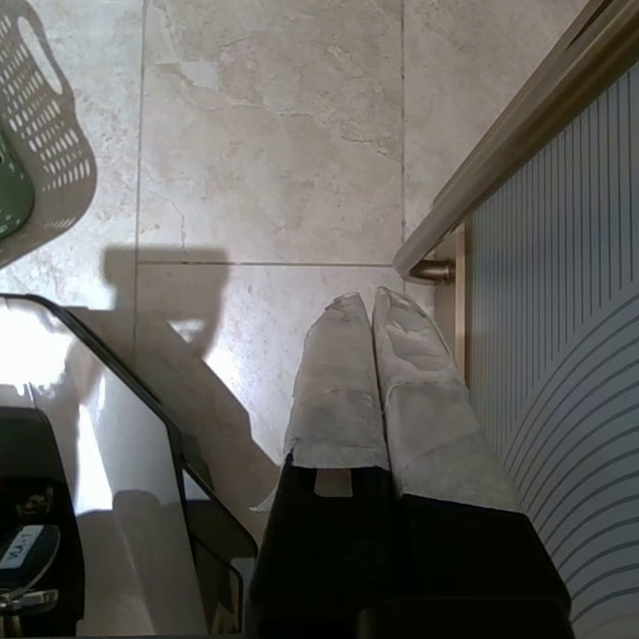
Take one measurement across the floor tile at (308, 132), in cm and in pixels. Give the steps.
True span ≈ 32.1 cm
Edges: (142, 132), (399, 132)
Span in the image = 399 - 142 = 257 px
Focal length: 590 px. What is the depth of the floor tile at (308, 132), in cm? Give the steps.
Depth = focal length · true span / span in the image = 590 · 32.1 / 257 = 73.7 cm
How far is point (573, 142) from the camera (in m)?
0.388
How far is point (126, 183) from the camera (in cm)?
73.0
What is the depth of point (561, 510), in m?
0.399
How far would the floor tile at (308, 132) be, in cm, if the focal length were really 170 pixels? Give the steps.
Depth = focal length · true span / span in the image = 170 · 32.1 / 257 = 21.2 cm
